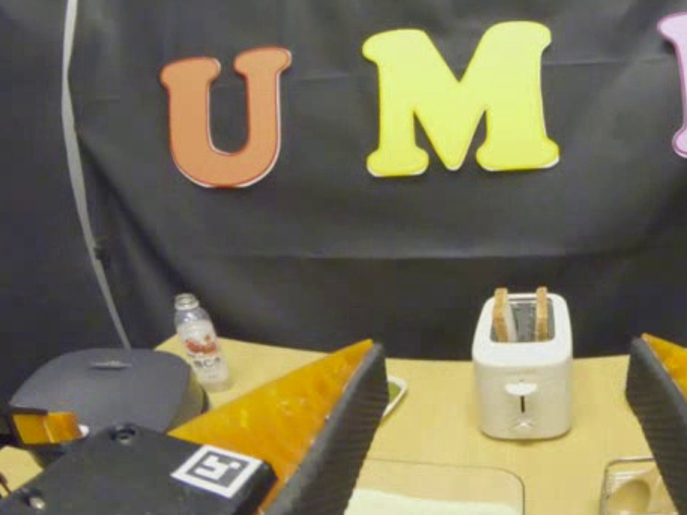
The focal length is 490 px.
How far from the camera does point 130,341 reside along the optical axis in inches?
45.87

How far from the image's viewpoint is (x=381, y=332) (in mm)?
974

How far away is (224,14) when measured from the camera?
35.44 inches

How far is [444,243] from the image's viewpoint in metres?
0.88

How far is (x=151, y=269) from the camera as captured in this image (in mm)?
1114

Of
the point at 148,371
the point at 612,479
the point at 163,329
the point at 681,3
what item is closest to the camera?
the point at 612,479

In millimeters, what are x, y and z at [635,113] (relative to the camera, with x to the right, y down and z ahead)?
(509, -280, 706)

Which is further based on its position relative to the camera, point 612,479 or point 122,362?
point 122,362

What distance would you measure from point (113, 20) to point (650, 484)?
1.30 m

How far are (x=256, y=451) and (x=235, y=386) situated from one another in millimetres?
788

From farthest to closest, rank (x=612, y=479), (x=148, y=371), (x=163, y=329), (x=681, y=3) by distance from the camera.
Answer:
(x=163, y=329) > (x=681, y=3) > (x=148, y=371) > (x=612, y=479)

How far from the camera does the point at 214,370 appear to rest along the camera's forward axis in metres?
0.80

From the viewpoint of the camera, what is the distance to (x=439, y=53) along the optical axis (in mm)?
812

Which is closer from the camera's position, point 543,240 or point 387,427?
point 387,427

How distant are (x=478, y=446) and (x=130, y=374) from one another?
1.473 ft

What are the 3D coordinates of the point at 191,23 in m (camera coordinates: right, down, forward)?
(-0.371, -0.536, 0.915)

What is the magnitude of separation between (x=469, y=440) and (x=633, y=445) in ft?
0.72

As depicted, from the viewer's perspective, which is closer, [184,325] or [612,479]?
[612,479]

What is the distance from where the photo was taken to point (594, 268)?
0.80 metres

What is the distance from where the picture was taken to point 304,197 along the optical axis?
0.95 meters

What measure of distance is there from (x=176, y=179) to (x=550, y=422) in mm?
880

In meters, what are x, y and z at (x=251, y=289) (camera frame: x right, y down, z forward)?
(-0.200, 0.082, 1.039)

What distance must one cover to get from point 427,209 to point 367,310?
0.26 m
